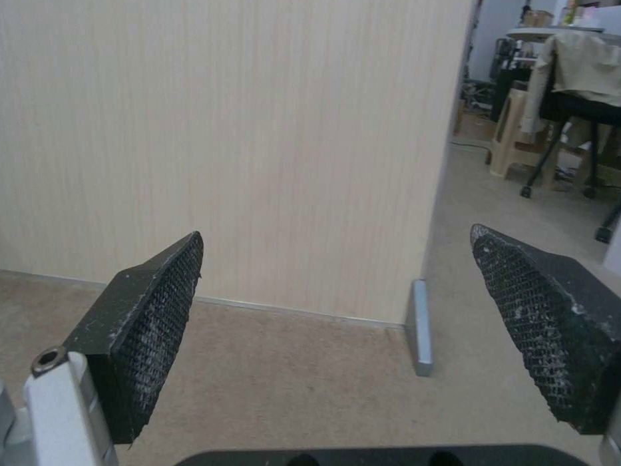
Input: How far away does point [311, 263] sit from the point where this was shot, in mm? Answer in JSON.
Output: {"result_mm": 776}
Input: What's the distance from my viewpoint to point [383, 220], in mm? Answer in JSON.
Output: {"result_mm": 742}
Input: Say the depth of point [244, 57]. (Unit: mm) Answer in JSON.
Output: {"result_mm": 650}
Input: Please report the distance between the lens and point [422, 302]. (Unit: mm) Answer in JSON.
Output: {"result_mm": 749}
Input: Quick sanity check: point [66, 76] more than 300 millimetres out from the camera? Answer in JSON.
Output: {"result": true}
Input: Work out how far point [387, 371] is from the camera's viewpoint. (Unit: mm) Answer in JSON.
Output: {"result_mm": 698}
Input: I need the actual distance from point [66, 76] to point [244, 57], not the on-screen one. (Unit: mm) Answer in JSON.
Output: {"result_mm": 381}
